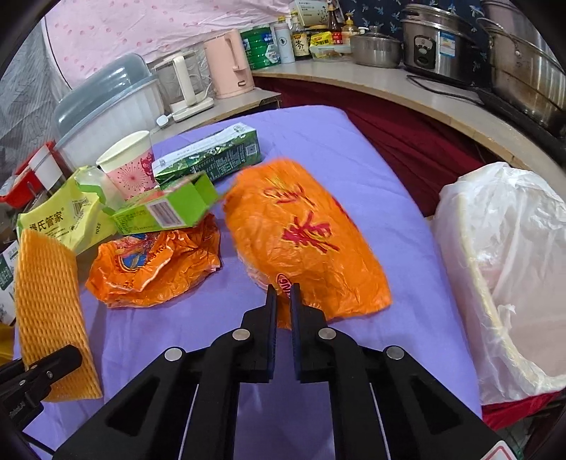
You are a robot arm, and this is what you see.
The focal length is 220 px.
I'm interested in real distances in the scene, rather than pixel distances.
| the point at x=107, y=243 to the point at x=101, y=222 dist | 3.0 cm. |
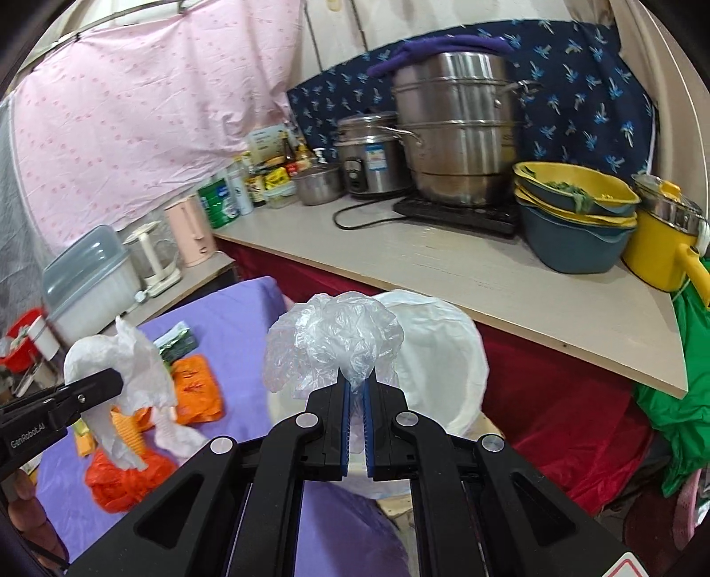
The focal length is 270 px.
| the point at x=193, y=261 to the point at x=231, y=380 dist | 69.6 cm. |
